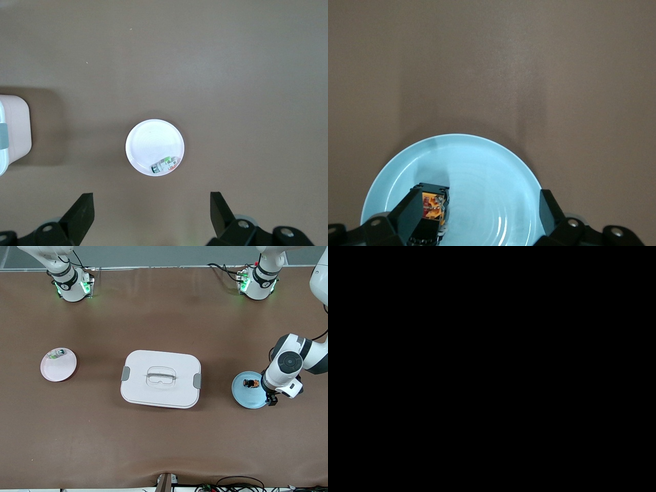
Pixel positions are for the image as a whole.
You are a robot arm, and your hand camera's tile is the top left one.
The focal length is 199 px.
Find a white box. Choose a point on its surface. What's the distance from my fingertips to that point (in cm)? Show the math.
Where the fingertips would meet: at (152, 195), depth ≈ 16.4 cm
White box: at (13, 131), depth ≈ 53.5 cm
Forward = object depth - fingertip depth = 53.5 - 16.4 = 37.1 cm
Right of the fingertips ≈ -40.3 cm
Down from the fingertips ≈ -3.9 cm
Distance = √(forward² + right² + down²) = √(37.1² + (-40.3)² + (-3.9)²) = 54.9 cm
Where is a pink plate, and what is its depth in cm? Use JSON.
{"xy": [153, 141], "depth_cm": 63.4}
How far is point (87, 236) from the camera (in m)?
0.693
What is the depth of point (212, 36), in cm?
58.4
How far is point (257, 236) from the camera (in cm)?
9.8
